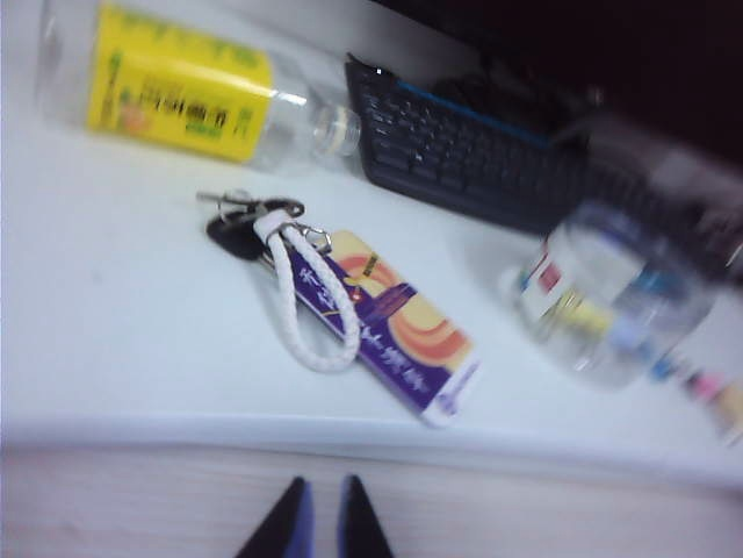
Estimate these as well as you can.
- gripper lateral delta to the box at pixel 615,297: Right by 14.0 cm.
- viewer distance to the box at pixel 615,297: 30.0 cm.
